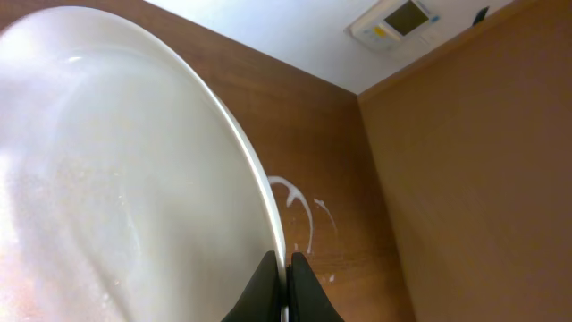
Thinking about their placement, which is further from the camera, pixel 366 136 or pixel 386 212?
pixel 366 136

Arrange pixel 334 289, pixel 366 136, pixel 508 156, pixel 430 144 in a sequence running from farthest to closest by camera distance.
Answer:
pixel 366 136 → pixel 430 144 → pixel 508 156 → pixel 334 289

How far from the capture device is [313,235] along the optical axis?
1.613 feet

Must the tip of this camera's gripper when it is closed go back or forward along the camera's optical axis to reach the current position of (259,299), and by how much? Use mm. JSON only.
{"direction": "back", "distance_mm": 32}

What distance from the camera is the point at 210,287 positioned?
125 mm

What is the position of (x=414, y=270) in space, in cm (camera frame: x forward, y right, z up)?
(62.7, 28.5, -24.0)

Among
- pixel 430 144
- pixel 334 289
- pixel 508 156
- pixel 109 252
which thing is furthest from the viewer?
pixel 430 144

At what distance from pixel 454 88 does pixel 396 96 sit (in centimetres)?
13.1

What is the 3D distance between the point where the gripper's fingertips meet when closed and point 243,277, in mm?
27

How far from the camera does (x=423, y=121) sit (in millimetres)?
662

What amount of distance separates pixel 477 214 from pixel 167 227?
0.613 m

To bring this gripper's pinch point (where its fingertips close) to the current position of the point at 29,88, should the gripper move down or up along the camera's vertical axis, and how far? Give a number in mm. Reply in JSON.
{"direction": "up", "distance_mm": 68}

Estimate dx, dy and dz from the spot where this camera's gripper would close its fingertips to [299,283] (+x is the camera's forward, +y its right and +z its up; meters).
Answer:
(-0.024, 0.004, 0.005)

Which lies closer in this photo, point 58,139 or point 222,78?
point 58,139

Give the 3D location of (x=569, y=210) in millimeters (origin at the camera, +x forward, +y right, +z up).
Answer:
(471, 468, -83)

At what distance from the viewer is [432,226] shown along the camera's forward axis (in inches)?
24.19

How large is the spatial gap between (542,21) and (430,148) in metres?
0.297

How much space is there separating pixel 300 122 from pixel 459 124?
33.8 cm

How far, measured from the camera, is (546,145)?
503mm

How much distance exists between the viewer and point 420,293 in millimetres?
610

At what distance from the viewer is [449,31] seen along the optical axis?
599mm

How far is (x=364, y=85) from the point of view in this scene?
0.760m

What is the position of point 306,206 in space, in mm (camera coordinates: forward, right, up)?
(506, 40, -80)

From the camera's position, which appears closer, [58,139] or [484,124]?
[58,139]

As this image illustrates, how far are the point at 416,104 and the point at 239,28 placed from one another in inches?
17.24

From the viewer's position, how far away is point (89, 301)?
0.468 feet

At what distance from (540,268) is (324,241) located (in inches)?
14.35
